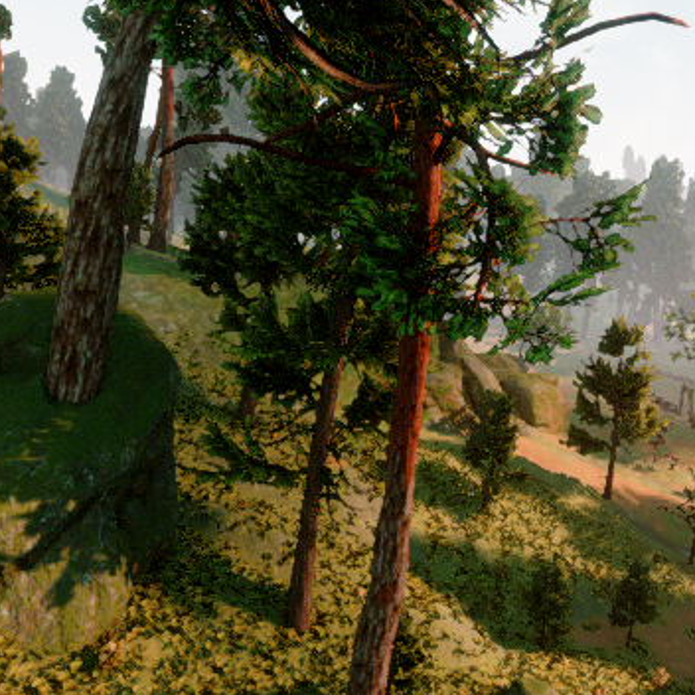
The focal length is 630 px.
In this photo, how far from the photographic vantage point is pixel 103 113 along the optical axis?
17.9 m

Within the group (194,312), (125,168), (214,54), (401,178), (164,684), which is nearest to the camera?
(401,178)

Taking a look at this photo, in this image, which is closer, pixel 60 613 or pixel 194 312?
pixel 60 613

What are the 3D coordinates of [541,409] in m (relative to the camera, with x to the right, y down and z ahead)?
(17.01, 5.26, 53.87)

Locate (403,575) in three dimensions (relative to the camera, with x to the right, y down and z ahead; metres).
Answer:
(1.17, 4.46, 12.71)

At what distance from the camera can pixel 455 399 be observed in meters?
45.4

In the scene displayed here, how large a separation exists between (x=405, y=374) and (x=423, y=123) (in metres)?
4.55

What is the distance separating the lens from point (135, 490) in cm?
1877

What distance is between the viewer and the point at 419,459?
35503 millimetres

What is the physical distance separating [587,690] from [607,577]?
437 inches

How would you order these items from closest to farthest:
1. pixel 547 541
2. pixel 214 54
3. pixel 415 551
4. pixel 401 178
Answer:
pixel 401 178 → pixel 214 54 → pixel 415 551 → pixel 547 541

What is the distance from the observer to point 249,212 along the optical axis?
1598 centimetres

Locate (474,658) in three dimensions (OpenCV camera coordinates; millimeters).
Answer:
(4347, 10306, 21466)

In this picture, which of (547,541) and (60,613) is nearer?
(60,613)

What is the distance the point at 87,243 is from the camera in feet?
59.4

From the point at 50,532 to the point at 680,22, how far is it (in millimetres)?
17474

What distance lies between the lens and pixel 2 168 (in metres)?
21.4

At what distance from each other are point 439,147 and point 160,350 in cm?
1377

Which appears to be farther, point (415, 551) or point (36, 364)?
point (415, 551)

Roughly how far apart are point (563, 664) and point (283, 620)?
10.9 meters

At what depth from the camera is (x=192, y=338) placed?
38661 millimetres

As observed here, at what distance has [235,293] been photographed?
99.8 ft

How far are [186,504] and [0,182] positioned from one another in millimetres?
12510
